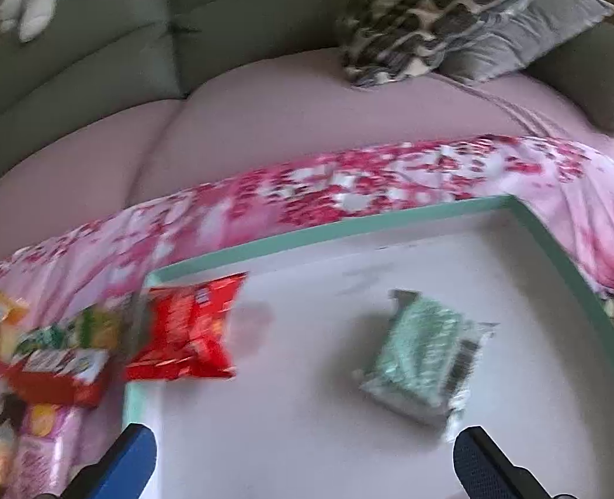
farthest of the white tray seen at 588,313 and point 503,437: white tray seen at 588,313
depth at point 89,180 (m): 0.537
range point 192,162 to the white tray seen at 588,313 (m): 0.456
